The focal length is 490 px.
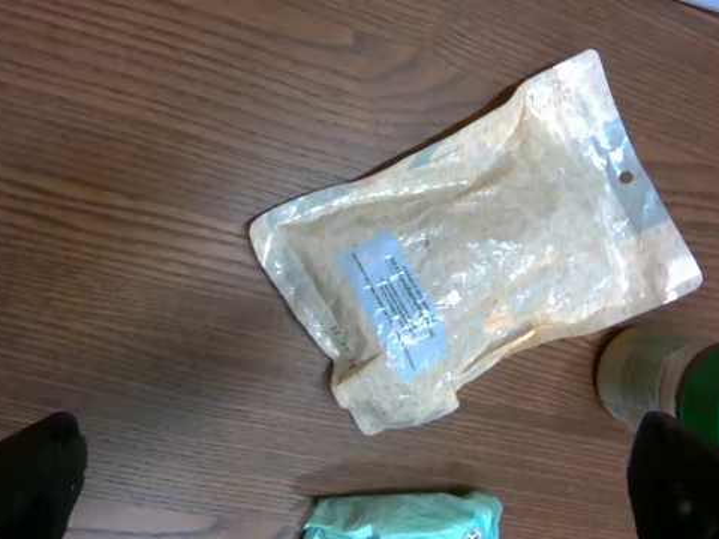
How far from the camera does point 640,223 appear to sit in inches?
11.99

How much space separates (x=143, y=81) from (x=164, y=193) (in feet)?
0.19

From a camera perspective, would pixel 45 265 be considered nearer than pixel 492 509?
Yes

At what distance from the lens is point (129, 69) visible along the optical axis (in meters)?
0.24

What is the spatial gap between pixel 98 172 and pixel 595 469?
1.188 ft

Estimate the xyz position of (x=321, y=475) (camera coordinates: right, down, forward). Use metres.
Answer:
(-0.023, 0.121, 0.284)

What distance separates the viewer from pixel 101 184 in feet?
0.79

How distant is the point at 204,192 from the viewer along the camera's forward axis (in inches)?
10.11

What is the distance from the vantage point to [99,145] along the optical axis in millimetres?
241

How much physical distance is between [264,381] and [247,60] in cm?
17.7

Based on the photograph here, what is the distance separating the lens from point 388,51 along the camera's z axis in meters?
0.28

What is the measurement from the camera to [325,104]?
10.75 inches

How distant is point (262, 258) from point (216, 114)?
81 mm

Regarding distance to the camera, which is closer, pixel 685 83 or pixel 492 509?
pixel 492 509

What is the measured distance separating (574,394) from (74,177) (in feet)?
1.08

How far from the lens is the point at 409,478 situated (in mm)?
300

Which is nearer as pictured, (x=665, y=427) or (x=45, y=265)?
(x=665, y=427)

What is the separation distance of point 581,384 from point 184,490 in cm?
25.8

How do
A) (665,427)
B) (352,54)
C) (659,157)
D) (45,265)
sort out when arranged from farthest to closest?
(659,157) → (352,54) → (45,265) → (665,427)

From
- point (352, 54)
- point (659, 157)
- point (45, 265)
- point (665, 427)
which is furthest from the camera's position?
point (659, 157)

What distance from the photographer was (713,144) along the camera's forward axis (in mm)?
352

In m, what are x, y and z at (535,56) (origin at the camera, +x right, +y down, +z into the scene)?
(0.109, -0.133, 0.309)

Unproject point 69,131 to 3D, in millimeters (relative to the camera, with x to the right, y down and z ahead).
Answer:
(-147, -70, 236)
